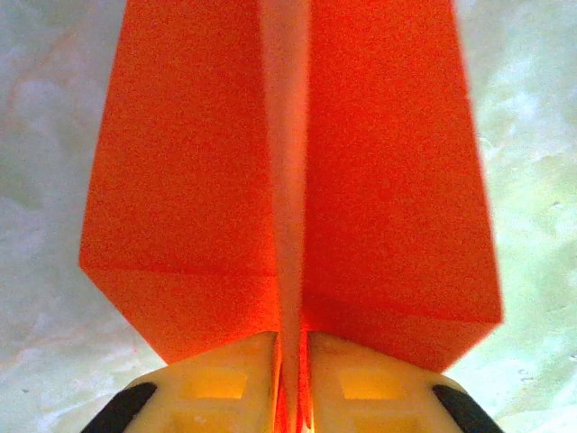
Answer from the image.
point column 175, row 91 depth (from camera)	0.072 metres
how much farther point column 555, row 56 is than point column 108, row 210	0.026 metres
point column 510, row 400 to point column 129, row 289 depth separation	0.078 metres
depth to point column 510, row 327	0.136 metres
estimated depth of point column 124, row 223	0.072 metres
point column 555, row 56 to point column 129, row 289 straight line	0.127 metres
